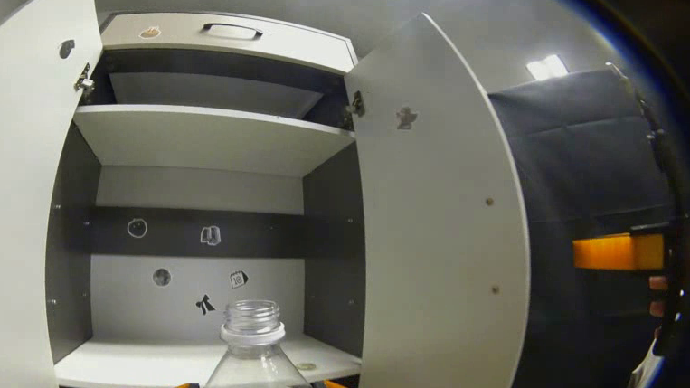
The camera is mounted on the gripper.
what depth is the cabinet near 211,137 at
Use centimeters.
47.8 cm

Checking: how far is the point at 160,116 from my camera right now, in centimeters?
37.8 cm

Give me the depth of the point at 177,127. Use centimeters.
42.2 cm

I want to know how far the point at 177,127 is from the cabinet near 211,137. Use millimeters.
69 mm

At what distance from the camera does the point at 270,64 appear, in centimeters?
51.5 cm

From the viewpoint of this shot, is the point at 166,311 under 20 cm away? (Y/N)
N

